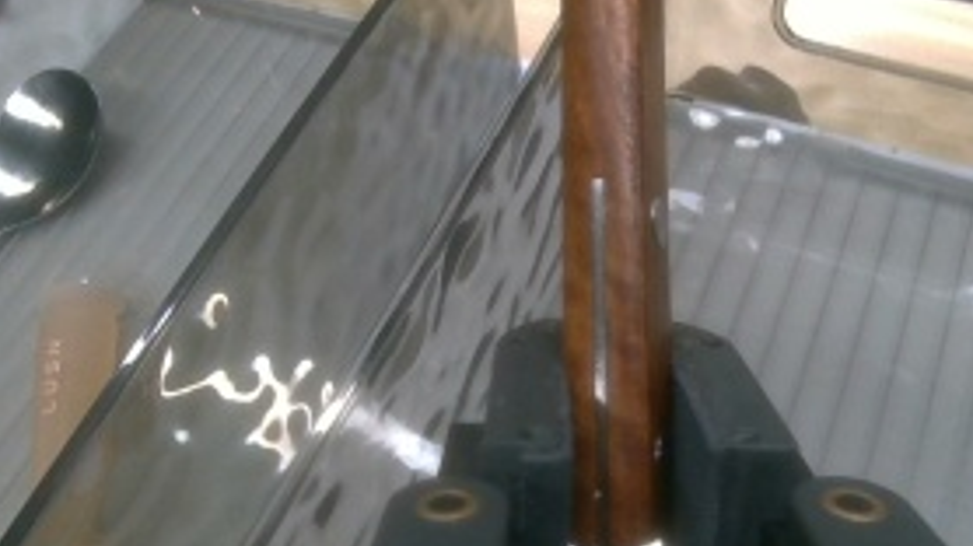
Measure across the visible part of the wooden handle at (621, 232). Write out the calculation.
Physical size ≈ 1.2 cm
Edges: (565, 232), (663, 232)
Size in pixels = 663 - 565 = 98 px
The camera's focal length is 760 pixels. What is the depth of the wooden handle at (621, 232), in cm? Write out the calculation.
Depth = focal length × physical size / size in pixels = 760 × 1.2 / 98 = 9.3 cm
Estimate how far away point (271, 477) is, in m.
0.174
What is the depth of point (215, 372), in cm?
14.3
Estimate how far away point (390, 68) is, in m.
0.169
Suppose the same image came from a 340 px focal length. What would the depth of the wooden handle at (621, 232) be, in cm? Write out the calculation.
Depth = focal length × physical size / size in pixels = 340 × 1.2 / 98 = 4.2 cm
